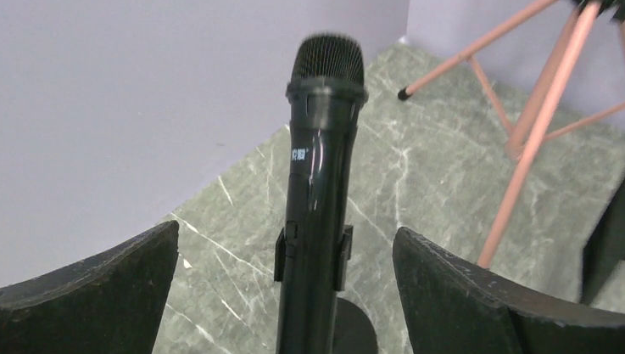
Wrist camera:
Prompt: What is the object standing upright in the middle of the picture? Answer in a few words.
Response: A black handheld microphone

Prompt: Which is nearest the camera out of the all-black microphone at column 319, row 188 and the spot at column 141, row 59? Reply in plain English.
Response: I'd say the all-black microphone at column 319, row 188.

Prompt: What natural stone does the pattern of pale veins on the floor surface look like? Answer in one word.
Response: Marble

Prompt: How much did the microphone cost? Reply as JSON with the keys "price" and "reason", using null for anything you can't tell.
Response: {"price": null, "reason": "The photo doesn't show what it cost."}

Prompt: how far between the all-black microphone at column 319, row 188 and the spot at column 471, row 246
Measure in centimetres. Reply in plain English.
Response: Estimated: 34.4 cm.

